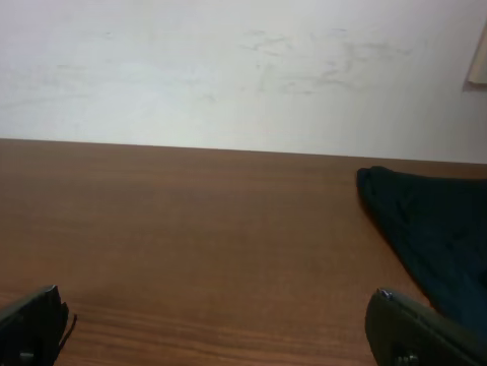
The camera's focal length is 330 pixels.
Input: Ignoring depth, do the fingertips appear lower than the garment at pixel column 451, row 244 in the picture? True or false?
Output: true
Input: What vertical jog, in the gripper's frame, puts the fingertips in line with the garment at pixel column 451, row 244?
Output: down: 145 millimeters
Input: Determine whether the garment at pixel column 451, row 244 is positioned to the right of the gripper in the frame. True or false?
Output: true
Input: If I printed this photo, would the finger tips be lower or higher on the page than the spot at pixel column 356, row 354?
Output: higher
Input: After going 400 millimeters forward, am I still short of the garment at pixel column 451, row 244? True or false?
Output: false
